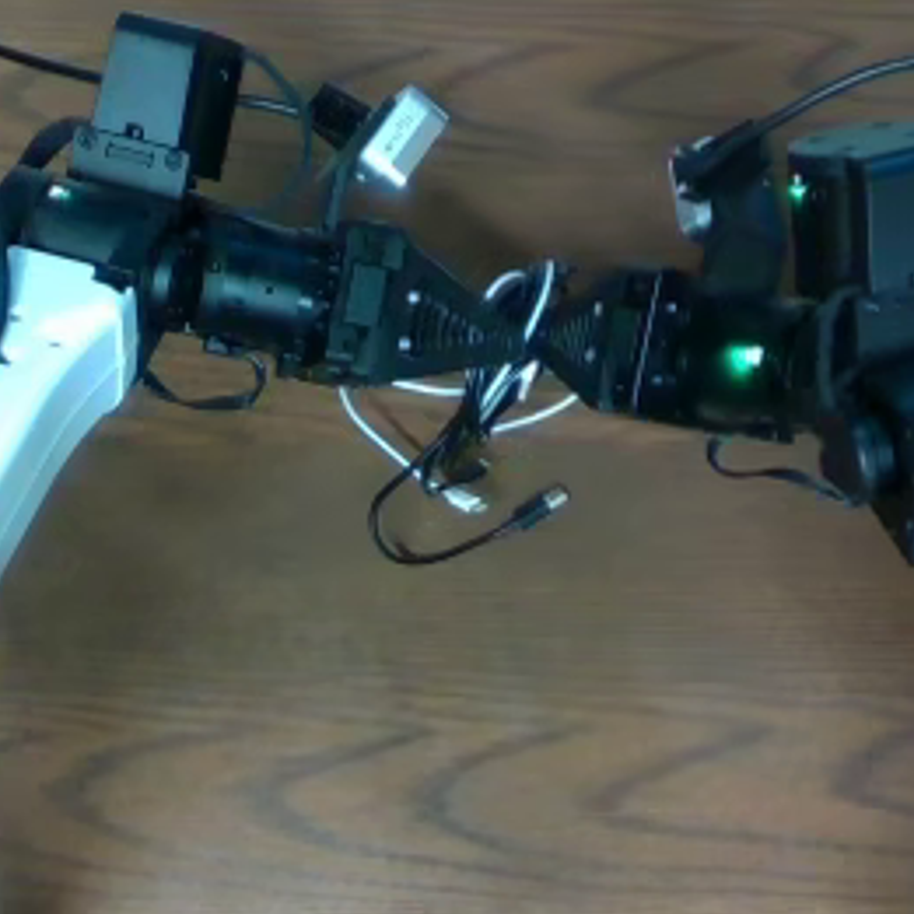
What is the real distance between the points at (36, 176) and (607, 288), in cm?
26.8
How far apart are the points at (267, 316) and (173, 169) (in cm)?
7.8
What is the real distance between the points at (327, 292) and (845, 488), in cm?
23.0
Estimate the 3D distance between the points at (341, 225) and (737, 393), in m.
0.185
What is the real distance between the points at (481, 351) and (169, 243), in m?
0.178
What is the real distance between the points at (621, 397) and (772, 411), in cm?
6.4
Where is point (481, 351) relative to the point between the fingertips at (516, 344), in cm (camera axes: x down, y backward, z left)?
0.5, 1.2, 1.8
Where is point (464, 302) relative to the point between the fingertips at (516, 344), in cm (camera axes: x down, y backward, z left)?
-1.7, 1.8, 2.6
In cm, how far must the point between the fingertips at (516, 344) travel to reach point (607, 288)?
4.8
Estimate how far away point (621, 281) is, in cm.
72.2
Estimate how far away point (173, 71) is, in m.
0.647
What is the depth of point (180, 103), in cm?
64.8
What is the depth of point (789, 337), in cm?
68.2
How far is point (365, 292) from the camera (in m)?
0.711
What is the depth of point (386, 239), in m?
0.680
